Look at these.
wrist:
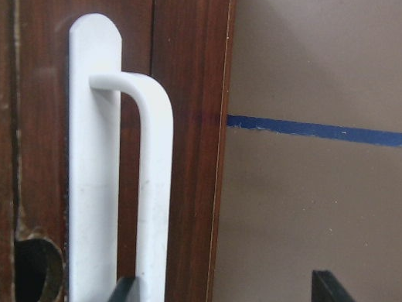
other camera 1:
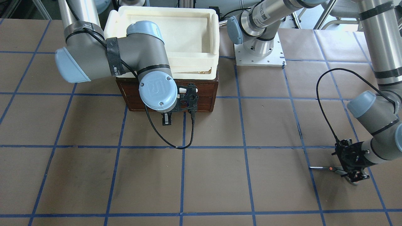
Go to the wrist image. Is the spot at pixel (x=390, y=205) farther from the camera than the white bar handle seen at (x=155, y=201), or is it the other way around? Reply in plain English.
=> I think the spot at pixel (x=390, y=205).
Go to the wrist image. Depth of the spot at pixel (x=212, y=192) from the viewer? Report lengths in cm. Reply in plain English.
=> The depth is 28.4 centimeters.
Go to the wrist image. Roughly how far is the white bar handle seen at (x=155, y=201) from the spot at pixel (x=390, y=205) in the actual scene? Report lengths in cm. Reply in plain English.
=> It's about 19.0 centimeters.
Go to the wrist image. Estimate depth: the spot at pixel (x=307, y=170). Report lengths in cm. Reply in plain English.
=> The depth is 27.1 centimeters.
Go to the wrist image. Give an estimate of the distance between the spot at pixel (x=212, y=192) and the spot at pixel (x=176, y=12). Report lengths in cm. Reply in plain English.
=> The distance is about 14.0 centimeters.
